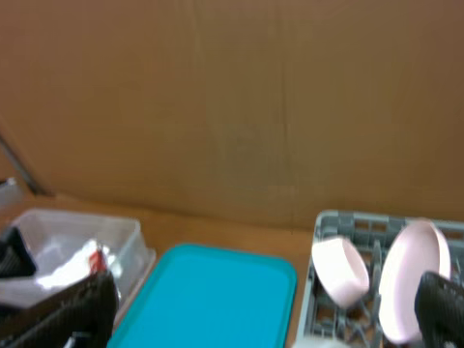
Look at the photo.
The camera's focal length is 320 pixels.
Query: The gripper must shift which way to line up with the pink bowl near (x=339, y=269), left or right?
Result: Right, I think.
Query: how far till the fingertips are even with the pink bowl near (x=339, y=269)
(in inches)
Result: The pink bowl near (x=339, y=269) is 12.6 inches ahead.
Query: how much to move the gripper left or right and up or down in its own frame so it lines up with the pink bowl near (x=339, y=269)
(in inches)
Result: It's 4.6 inches right and 10.9 inches down in the gripper's frame.
